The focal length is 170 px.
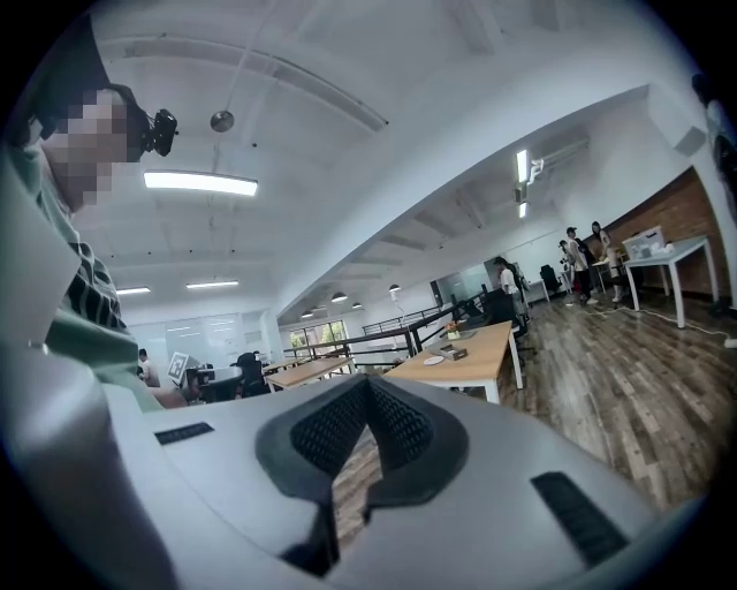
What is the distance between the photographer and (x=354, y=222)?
227.5 centimetres

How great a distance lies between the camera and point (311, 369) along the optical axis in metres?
2.10

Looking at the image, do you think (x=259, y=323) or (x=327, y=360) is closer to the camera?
(x=327, y=360)

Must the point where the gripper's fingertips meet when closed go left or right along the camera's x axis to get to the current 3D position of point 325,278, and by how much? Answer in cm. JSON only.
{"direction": "left", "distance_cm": 82.3}

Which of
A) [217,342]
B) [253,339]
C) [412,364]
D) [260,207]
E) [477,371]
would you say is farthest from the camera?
[253,339]

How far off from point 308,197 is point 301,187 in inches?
12.23

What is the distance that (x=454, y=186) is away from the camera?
54.58 inches

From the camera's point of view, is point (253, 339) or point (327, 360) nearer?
point (327, 360)

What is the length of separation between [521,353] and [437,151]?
2.96 m

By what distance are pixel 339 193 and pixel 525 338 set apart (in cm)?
421.5

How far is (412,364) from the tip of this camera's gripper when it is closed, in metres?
1.33

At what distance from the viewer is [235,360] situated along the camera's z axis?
3.92 metres

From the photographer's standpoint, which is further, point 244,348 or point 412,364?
point 244,348

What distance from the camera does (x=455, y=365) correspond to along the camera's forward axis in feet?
3.19

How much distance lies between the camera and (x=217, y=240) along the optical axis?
10.250 feet

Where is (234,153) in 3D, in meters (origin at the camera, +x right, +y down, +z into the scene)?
(-1.855, -1.877, 1.609)

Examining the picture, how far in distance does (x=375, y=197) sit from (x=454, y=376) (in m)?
2.01

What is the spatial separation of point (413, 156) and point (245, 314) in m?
5.58

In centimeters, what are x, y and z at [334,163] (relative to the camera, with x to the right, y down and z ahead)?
(-58.8, -209.0, 240.8)

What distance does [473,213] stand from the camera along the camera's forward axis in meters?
4.57

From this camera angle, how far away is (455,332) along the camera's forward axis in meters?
1.63

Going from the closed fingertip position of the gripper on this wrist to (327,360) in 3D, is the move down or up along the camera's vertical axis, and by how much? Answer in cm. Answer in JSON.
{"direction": "down", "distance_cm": 99.9}

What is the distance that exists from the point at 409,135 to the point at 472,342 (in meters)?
2.25

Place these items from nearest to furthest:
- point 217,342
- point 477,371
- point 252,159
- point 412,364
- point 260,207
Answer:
1. point 477,371
2. point 412,364
3. point 252,159
4. point 260,207
5. point 217,342

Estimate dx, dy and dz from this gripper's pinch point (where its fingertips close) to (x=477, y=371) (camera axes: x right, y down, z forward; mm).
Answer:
(571, 370, 679)

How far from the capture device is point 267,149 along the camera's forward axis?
1787 mm

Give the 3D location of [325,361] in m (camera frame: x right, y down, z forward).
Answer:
(-0.685, 1.050, 2.465)
